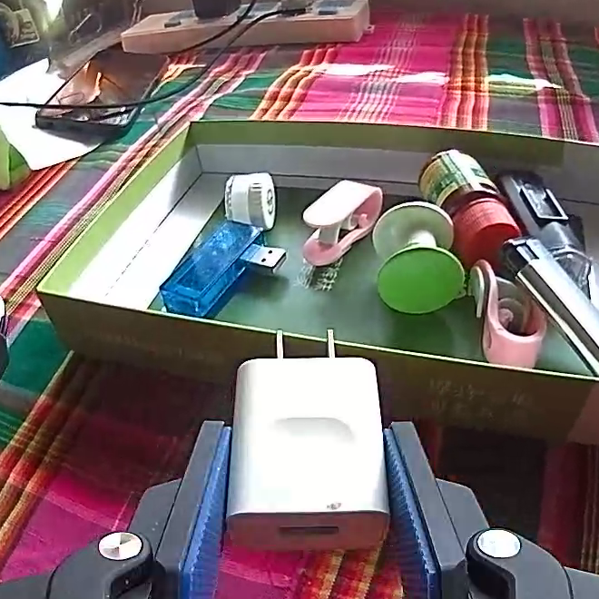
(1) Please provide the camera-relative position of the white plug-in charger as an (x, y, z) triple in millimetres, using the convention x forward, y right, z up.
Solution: (108, 1, -30)
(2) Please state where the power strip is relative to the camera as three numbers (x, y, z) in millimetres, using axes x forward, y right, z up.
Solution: (485, -37, 251)
